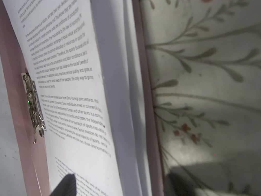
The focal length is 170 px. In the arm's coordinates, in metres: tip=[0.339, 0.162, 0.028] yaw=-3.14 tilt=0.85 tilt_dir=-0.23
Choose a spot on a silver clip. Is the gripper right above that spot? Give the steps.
Silver clip: at (34, 108)
Where the gripper would land: (135, 171)
Offset right in the image ≈ -0.186 m
Offset up in the image ≈ -0.024 m (as if seen from straight overhead; perspective puts the point's pixel above the landing spot)
Image right, in the arm's axes = (cos(yaw), sin(yaw)) = (cos(-3.14), sin(-3.14)) = (-1.000, -0.002)
Image up, in the arm's axes = (-sin(yaw), cos(yaw)) = (0.002, -1.000)
Move = offset right * image right + offset up * image up = -0.186 * (-1.000, -0.002) + (-0.024) * (0.002, -1.000) = (0.186, 0.024) m
Target = tip + move = (0.339, 0.162) + (0.186, 0.024) = (0.525, 0.186) m
Distance to move = sqrt(0.186^2 + 0.024^2) = 0.188 m
Lined up (within 0.02 m)? 0.188 >= 0.02, so no
